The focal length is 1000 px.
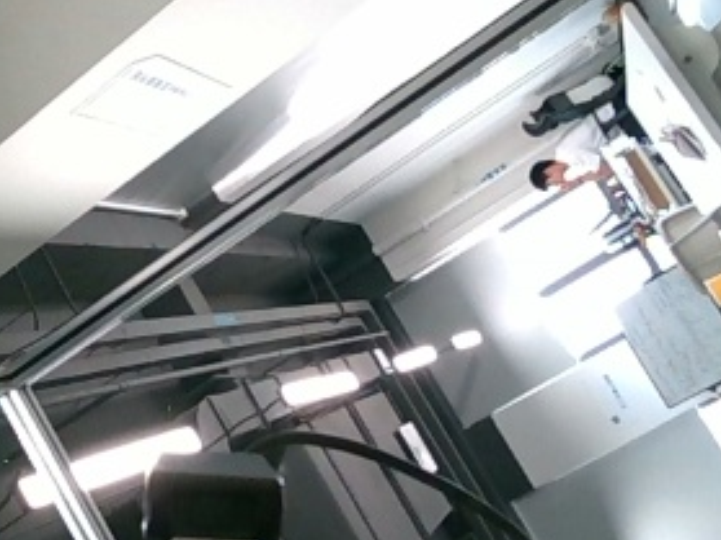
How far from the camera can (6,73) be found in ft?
10.19

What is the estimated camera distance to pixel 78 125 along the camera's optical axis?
3.31 meters

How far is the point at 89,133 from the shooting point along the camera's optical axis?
3.40m

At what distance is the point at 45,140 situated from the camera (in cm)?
329.6

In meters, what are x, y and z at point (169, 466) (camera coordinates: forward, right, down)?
(0.239, -0.047, 0.048)

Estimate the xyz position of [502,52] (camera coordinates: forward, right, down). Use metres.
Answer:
(1.350, 0.179, -0.280)

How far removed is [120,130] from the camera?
3521 mm

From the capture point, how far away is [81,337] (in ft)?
5.13

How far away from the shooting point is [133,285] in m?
1.53

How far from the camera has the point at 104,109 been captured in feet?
10.85

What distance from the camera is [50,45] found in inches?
120.18
